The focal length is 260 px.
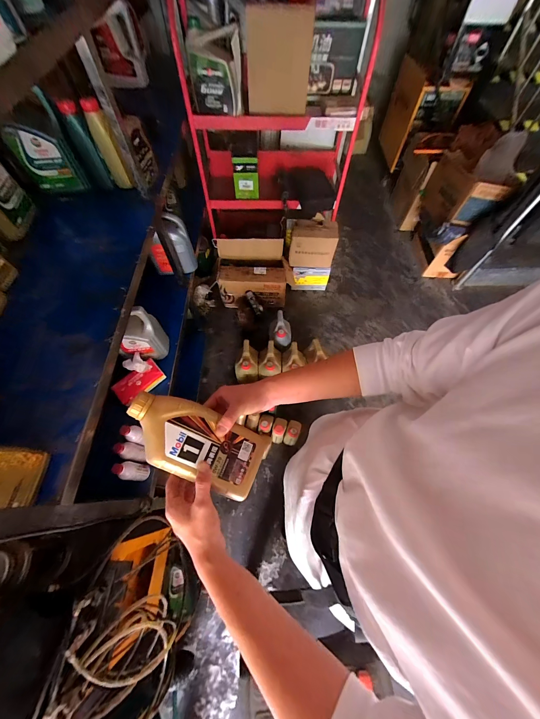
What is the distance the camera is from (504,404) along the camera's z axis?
206 millimetres

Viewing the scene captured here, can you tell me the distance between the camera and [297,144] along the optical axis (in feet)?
5.047

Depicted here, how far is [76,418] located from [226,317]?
130.9 centimetres

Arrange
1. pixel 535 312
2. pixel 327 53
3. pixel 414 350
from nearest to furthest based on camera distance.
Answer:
pixel 535 312, pixel 414 350, pixel 327 53

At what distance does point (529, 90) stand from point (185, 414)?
2.869 meters

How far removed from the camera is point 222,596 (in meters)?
0.321

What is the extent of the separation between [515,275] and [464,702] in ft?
8.400

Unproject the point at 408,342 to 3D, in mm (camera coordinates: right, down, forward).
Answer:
(214, -26, 405)

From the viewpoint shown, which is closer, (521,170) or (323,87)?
(323,87)

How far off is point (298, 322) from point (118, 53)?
161.6 centimetres

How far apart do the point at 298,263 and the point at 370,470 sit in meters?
1.618

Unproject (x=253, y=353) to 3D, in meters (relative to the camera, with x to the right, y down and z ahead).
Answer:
(-0.089, -0.031, 1.415)

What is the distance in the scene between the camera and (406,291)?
1993 millimetres

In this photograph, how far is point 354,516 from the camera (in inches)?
11.95

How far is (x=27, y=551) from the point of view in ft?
1.728

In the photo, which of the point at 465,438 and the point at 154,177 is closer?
the point at 465,438

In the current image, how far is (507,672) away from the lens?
0.434 feet

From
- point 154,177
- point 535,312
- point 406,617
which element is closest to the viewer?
point 406,617

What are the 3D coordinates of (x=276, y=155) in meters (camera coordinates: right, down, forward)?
(0.043, -1.271, 1.626)

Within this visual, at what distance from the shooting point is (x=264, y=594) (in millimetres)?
339

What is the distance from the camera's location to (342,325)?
175.4 centimetres

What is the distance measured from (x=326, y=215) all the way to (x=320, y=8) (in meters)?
0.782

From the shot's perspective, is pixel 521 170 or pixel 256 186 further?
pixel 521 170
